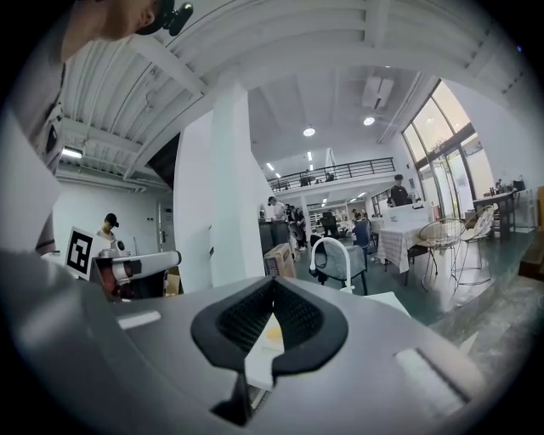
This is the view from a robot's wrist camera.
the depth at the soap at pixel column 272, row 333?
Answer: Somewhere near 0.42 metres.
what depth is pixel column 269, row 210 at
Answer: 3.83 metres.
How far away does pixel column 282, row 183 sit from the point where this was shot?
Answer: Maybe 6.58 metres.
How much distance separates the camera from pixel column 337, row 130?
Answer: Approximately 5.19 metres.
